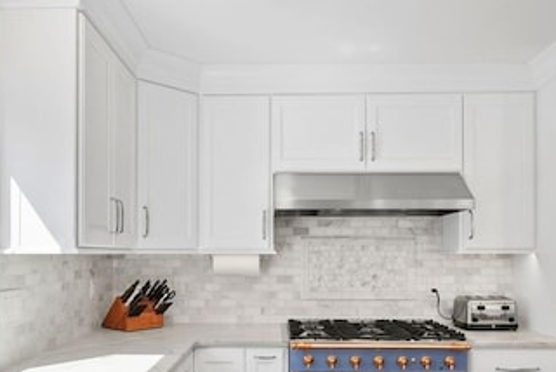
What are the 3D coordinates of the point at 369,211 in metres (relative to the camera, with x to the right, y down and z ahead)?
(0.53, 0.16, 3.03)

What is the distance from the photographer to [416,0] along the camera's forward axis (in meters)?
2.35

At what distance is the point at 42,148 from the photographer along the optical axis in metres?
2.01

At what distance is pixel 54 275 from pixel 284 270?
1.44 metres

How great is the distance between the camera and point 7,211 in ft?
6.49

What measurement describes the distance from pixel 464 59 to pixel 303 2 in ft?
3.89

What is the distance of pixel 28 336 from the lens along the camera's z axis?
7.01 feet

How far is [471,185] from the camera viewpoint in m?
3.08

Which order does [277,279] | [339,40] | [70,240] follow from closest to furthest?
[70,240] → [339,40] → [277,279]

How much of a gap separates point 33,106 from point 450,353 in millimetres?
2292

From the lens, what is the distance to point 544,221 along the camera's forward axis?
9.70ft

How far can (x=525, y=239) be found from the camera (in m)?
3.03

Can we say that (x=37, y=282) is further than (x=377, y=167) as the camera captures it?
No

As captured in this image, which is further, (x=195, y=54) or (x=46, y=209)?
(x=195, y=54)

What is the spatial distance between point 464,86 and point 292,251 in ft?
4.66

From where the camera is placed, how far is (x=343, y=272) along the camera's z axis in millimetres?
3319

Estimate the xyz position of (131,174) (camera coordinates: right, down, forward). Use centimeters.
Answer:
(-79, -5, 274)

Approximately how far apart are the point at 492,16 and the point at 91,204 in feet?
6.55

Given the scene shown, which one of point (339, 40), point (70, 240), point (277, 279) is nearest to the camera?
point (70, 240)

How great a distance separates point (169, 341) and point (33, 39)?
59.6 inches

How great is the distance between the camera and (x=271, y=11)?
2.43 m

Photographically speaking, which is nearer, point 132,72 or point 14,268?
point 14,268

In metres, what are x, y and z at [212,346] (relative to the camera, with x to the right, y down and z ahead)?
(-0.35, 0.87, 2.66)
